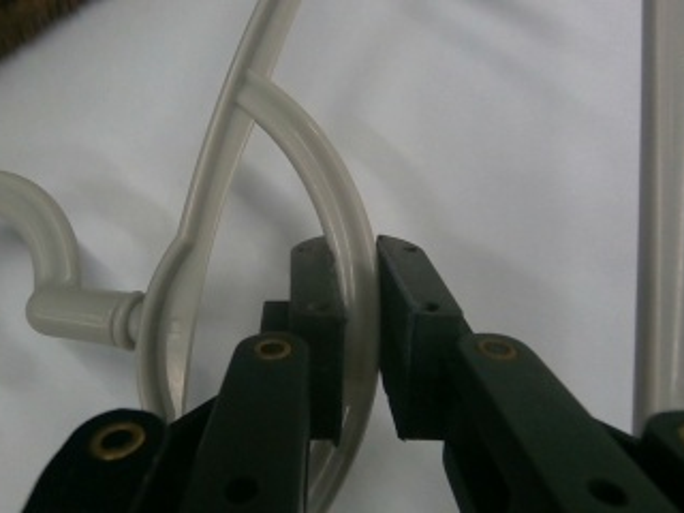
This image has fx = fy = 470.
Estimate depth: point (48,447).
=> 12.3 cm
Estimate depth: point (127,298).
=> 9.3 cm
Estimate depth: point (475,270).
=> 13.8 cm
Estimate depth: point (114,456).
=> 5.2 cm
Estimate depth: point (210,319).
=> 13.2 cm
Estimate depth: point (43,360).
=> 12.8 cm
